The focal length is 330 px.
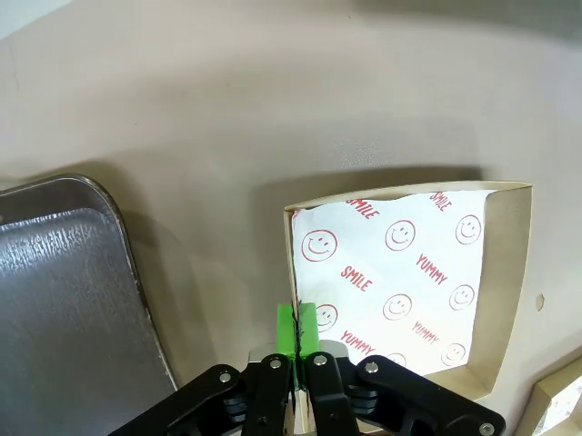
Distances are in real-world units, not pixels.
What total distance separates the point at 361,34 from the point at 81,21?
152mm

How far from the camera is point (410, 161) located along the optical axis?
0.160 metres

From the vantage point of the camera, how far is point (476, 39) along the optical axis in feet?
0.475

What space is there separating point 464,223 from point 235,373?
0.464 feet

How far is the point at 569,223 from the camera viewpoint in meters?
0.176

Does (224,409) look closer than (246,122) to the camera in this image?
Yes

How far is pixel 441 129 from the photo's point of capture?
0.157 metres

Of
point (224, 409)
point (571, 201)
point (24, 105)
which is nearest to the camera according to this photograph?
point (224, 409)

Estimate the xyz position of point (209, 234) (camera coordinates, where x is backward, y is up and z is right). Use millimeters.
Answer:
(-164, -6, -41)

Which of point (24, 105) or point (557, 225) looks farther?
point (557, 225)

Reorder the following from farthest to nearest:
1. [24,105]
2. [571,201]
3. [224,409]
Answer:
1. [571,201]
2. [24,105]
3. [224,409]

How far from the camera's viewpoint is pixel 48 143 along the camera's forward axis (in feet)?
0.478

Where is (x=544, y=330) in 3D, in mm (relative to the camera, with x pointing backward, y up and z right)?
(-198, -86, 203)

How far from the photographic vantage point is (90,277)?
0.162 metres

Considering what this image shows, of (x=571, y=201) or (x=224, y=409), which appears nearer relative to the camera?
(x=224, y=409)

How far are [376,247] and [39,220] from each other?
191 millimetres

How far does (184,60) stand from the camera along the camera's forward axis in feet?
0.465

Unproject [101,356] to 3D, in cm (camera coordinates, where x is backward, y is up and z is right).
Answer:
(-17.5, -8.6, -12.1)

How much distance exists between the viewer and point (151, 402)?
0.185 m

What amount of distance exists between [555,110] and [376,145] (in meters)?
0.135

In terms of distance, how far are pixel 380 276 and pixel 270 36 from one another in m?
0.134

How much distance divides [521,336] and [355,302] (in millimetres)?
150

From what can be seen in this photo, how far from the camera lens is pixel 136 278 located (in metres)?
0.149
